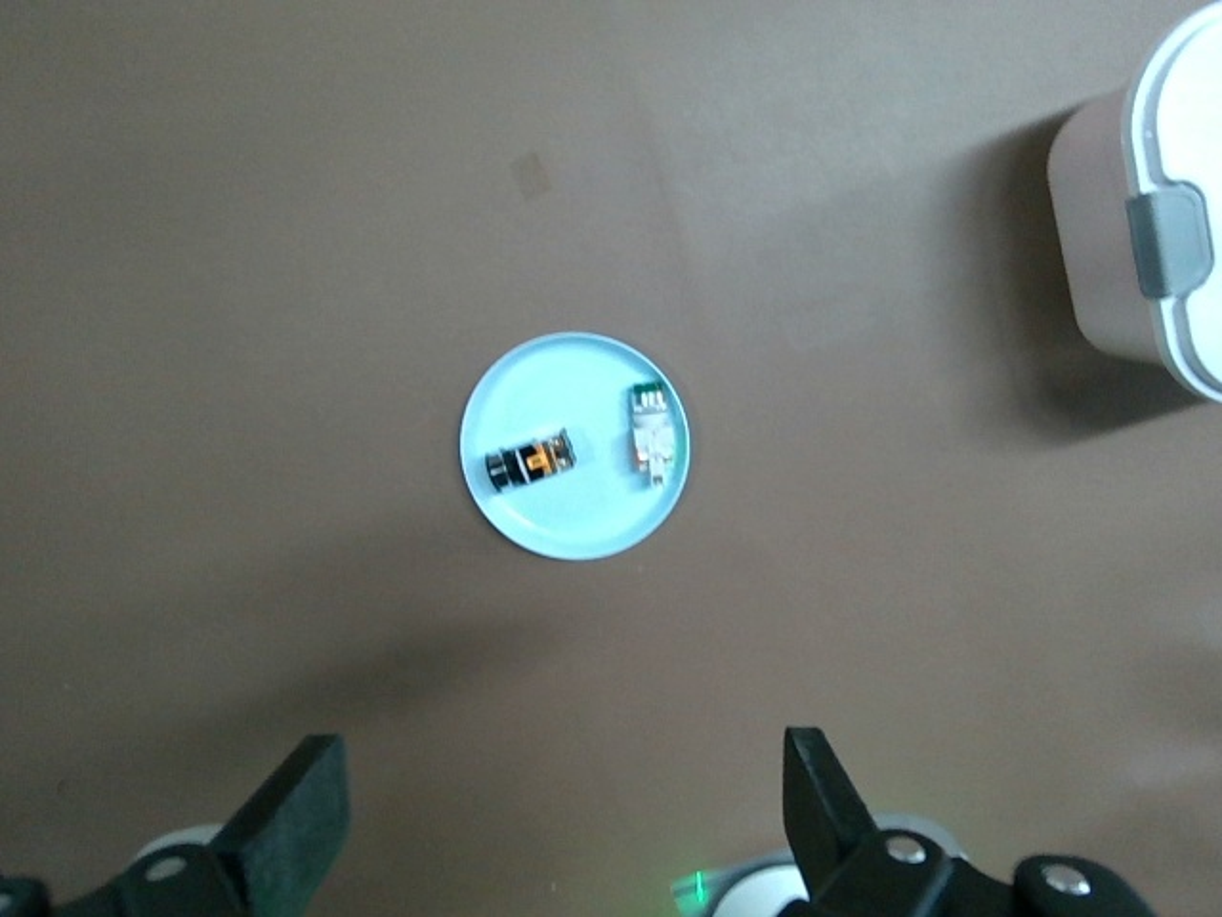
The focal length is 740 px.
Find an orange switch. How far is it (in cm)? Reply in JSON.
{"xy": [531, 463], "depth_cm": 59.7}
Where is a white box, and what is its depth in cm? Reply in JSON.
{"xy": [1182, 136], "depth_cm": 42.3}
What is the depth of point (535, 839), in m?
0.686
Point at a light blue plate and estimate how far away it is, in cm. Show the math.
Position in the image: (573, 539)
Endpoints: (459, 447), (690, 447)
Span in pixels = 690 - 459 = 231 px
Actual span ~ 18.8 cm
Distance = focal length * actual span / span in pixels = 740 * 18.8 / 231 = 60.2 cm
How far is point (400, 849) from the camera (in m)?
0.687
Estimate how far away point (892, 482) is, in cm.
62.0
